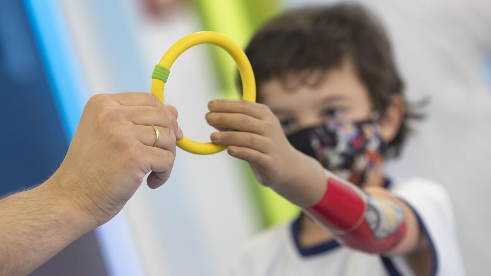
Relative to the camera, the patterned face mask at column 343, row 147 sits at a depth of 111 cm.
Checking the spot at pixel column 291, row 181 against the spot at pixel column 305, row 118, the one with less depth is the spot at pixel column 291, row 181.
Comparing the spot at pixel column 264, row 115 and the white shirt, the more distant object is the white shirt.
